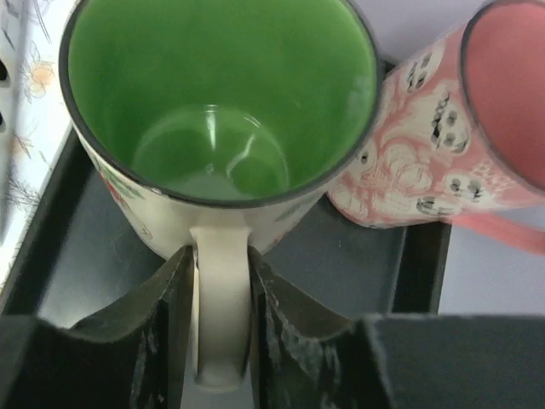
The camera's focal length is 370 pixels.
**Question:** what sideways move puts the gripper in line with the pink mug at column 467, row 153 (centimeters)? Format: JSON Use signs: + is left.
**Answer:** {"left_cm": -9.7}

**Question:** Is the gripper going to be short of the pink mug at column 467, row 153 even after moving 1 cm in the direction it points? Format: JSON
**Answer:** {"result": true}

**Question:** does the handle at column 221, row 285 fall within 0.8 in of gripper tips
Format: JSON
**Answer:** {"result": false}

